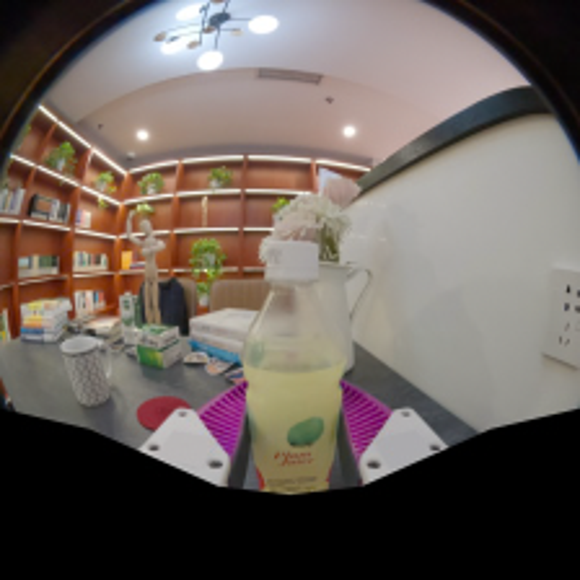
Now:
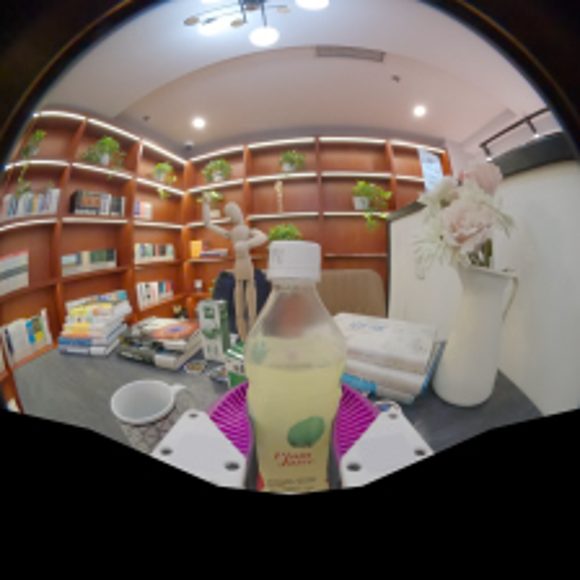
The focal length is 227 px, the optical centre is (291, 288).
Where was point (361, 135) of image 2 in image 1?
[288, 155]
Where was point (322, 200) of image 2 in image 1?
[243, 216]
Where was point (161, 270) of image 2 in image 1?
[96, 280]
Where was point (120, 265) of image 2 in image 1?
[61, 272]
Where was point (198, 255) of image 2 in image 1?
[128, 266]
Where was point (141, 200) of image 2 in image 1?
[83, 208]
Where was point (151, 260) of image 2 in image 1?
[87, 269]
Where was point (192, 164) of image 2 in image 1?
[131, 175]
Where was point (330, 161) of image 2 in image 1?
[255, 179]
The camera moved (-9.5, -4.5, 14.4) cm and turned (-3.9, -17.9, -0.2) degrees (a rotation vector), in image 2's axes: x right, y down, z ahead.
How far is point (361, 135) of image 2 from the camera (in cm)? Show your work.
In image 1: (288, 155)
Lens distortion: too large to triangulate
Depth by eye ≈ 193.4 cm
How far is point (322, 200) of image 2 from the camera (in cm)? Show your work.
In image 1: (243, 216)
Lens distortion: small
Without the rotation = (243, 216) rotated by (3.9, 17.9, 0.2) degrees = (315, 200)
Parallax in x = 315 - 322 = -7 px, too small to triangulate
Depth by eye ≈ 226.2 cm
